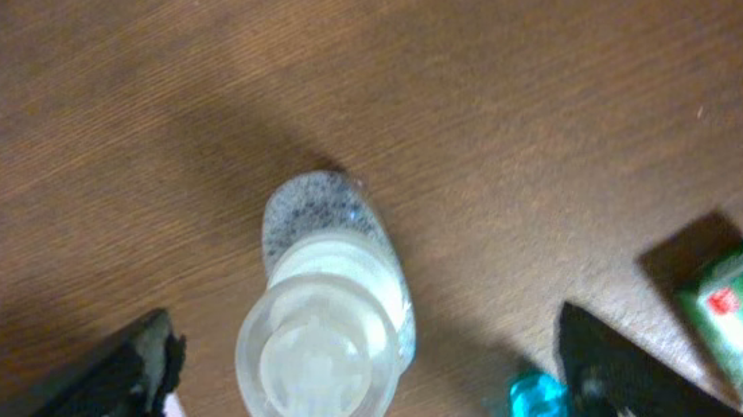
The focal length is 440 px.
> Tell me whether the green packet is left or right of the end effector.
right
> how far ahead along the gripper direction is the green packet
around 4.0 inches
